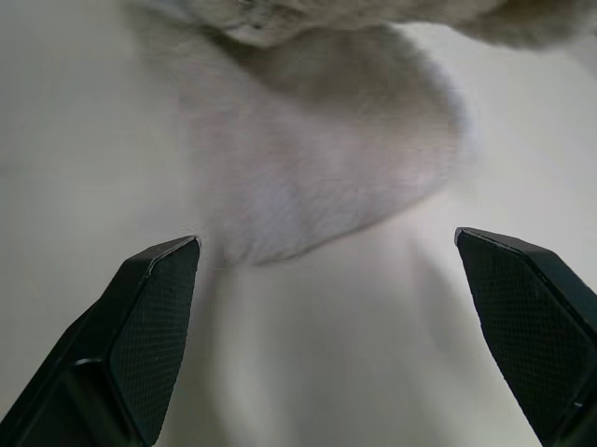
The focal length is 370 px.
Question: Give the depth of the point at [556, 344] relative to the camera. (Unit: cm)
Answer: approx. 6.4 centimetres

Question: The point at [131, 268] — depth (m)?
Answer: approx. 0.073 metres

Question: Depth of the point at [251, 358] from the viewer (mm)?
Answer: approx. 104 millimetres

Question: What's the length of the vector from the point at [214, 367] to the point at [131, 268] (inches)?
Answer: approx. 1.7 inches

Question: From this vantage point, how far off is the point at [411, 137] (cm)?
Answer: approx. 16.5 centimetres

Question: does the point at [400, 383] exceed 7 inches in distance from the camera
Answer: nope

